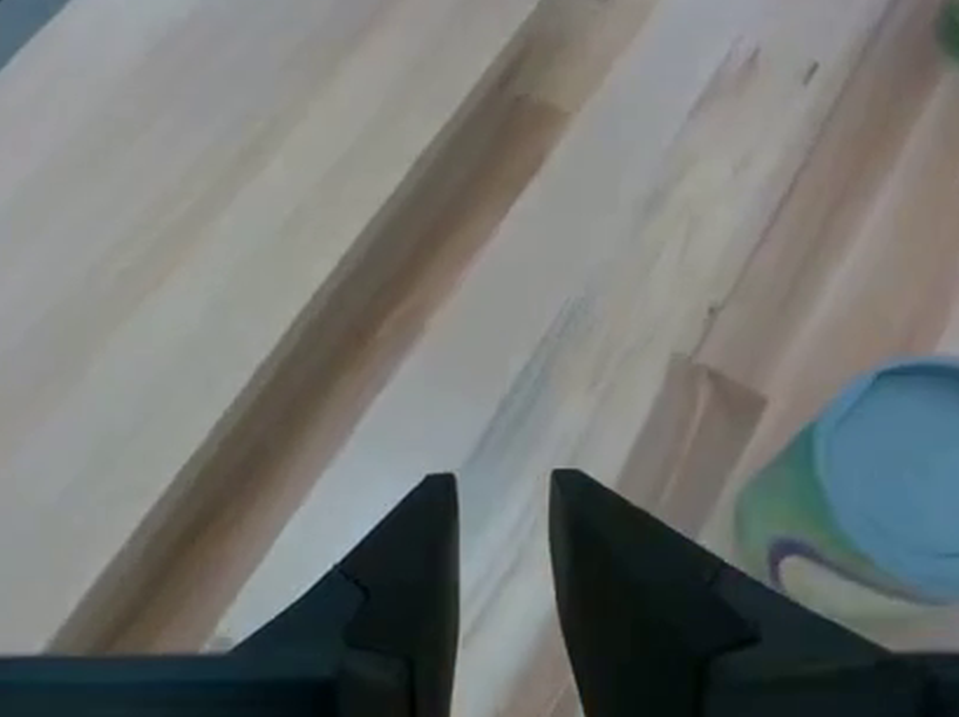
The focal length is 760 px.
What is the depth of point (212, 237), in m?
0.29
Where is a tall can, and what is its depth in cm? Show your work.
Location: (910, 509)
Opposite edges: (891, 364), (924, 605)
Span in the image = sqrt((924 - 891)**2 + (605 - 364)**2) = 243 px
True span ~ 6.4 cm
Distance = focal length * true span / span in the image = 760 * 6.4 / 243 = 20.0 cm
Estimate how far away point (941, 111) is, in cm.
33.2
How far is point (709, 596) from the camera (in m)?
0.07
